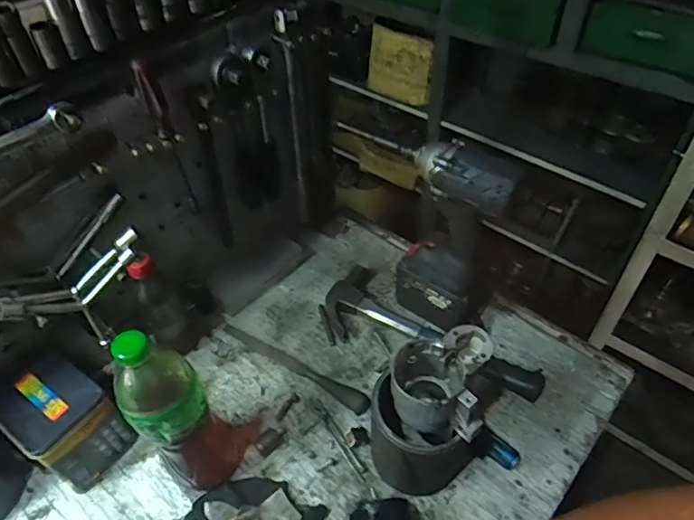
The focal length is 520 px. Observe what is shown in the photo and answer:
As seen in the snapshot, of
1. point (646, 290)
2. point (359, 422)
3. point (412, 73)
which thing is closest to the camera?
point (359, 422)

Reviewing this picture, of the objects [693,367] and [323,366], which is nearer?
[323,366]

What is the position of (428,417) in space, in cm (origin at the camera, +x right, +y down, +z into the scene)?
(7.8, 15.1, 49.7)

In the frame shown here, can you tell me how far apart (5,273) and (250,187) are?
0.337m

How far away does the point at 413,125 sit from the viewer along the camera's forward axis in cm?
170.1

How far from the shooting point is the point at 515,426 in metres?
0.684

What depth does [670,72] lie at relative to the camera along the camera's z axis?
3.560 feet

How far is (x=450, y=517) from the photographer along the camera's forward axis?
60.7cm

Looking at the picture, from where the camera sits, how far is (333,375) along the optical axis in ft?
2.419

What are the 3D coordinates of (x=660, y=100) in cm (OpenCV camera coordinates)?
(71.4, -36.2, 117.5)

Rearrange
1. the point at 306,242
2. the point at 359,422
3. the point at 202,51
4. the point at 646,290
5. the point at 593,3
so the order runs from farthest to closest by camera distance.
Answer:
the point at 646,290, the point at 593,3, the point at 306,242, the point at 359,422, the point at 202,51

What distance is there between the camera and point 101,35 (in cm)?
52.2

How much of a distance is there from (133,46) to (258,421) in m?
0.483

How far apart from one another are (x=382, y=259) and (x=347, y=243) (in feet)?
0.233

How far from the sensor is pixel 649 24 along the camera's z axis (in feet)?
3.308

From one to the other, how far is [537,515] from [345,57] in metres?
1.554

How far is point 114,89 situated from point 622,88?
1.086m

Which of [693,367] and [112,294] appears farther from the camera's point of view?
[693,367]

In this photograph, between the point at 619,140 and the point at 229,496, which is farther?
the point at 619,140

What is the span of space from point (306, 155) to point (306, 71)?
5.42 inches

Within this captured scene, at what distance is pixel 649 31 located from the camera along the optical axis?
3.344 ft

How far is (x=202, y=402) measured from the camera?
1.739ft

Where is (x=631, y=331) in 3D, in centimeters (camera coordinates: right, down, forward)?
(69.4, 17.4, 126.2)
